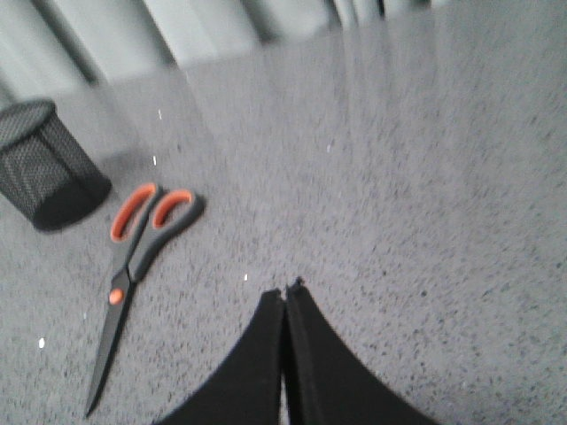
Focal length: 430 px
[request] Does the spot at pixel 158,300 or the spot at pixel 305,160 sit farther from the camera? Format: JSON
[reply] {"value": "spot at pixel 305,160"}
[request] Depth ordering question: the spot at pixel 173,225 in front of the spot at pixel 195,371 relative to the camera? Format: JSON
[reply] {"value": false}
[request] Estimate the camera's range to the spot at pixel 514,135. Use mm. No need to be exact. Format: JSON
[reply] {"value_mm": 326}
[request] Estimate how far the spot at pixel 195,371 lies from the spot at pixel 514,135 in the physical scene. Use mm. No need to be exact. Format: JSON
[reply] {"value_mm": 278}
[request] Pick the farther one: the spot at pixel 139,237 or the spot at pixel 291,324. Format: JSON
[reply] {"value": "spot at pixel 139,237"}
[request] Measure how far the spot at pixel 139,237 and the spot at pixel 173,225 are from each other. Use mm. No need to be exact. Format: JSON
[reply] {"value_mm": 30}
